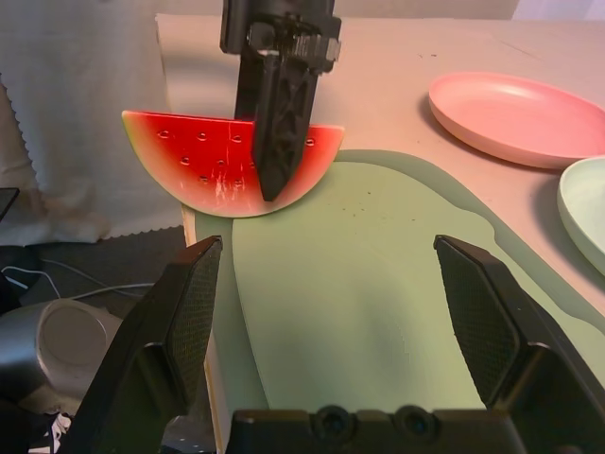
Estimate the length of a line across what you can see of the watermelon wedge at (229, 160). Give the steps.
Real span ≈ 6.4 cm
Edges: (225, 215), (233, 120)
Apparent span = √((233 − 225)² + (215 − 120)²) = 95 px
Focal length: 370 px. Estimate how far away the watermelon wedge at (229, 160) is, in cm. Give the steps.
Depth = focal length × real span ÷ apparent span = 370 × 6.4 ÷ 95 = 24.9 cm
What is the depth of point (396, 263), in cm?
24.7
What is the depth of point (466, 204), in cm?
29.9
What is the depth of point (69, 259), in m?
1.19
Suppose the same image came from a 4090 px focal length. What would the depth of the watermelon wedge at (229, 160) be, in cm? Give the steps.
Depth = focal length × real span ÷ apparent span = 4090 × 6.4 ÷ 95 = 275.5 cm
